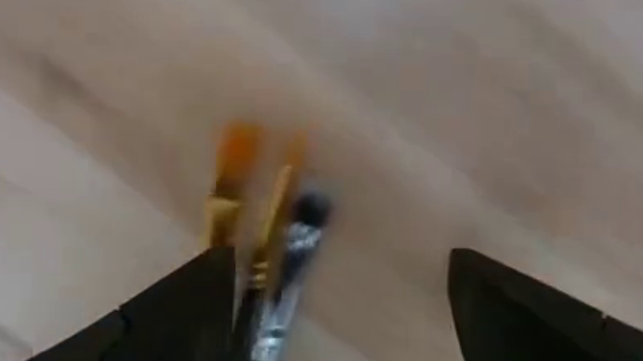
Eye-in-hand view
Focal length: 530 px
1. How long would a straight line from the brushes at column 269, row 265 to the point at column 503, row 43 be?
0.07 meters.
2. Let me check the distance from the point at column 274, row 343 to the point at column 203, row 136.
0.05 meters.
3. What's the camera depth reading for the brushes at column 269, row 265?
0.12 meters.
